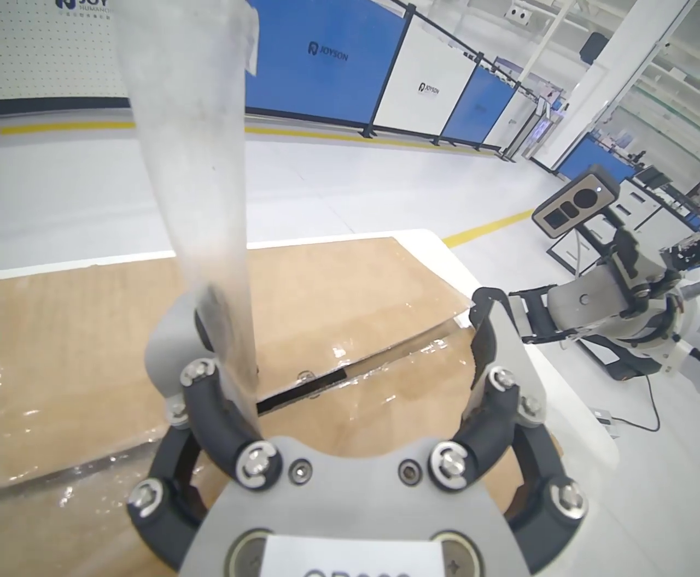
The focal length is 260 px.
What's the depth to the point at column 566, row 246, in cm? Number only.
235.3
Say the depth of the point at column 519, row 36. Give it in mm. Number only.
4291
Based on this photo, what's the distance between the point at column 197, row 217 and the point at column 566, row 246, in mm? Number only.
3056
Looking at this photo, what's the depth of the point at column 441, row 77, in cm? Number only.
275.7
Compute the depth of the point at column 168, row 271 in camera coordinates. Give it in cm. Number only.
17.1
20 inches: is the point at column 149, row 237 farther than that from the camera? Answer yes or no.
yes
